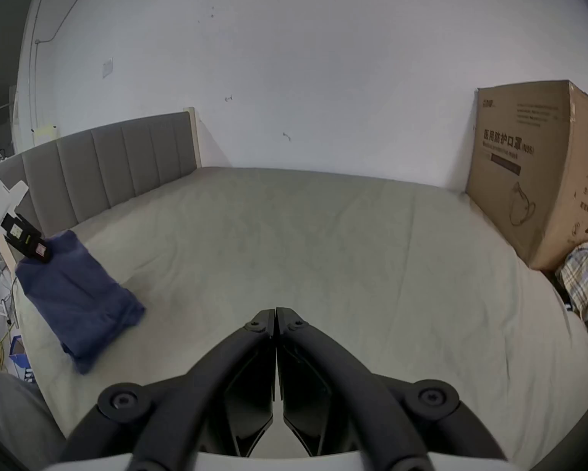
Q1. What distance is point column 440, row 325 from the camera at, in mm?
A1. About 280 millimeters from the camera.

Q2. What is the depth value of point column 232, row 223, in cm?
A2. The depth is 57.0 centimeters.

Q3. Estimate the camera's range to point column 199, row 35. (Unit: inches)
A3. I'd estimate 31.4 inches.

